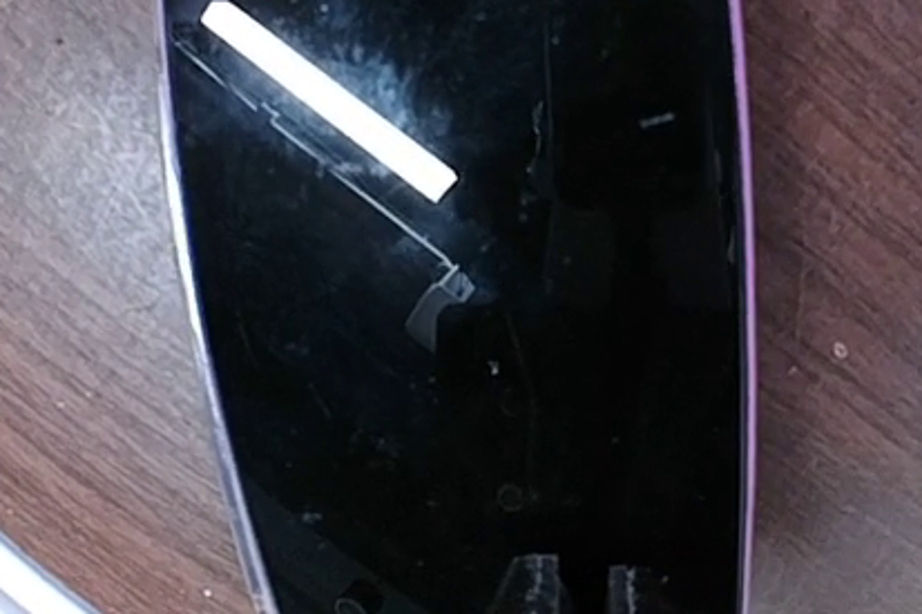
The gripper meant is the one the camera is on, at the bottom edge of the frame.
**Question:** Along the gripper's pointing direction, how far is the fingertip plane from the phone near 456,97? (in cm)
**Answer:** Approximately 2.0 cm.

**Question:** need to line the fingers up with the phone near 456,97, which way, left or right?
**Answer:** Left.

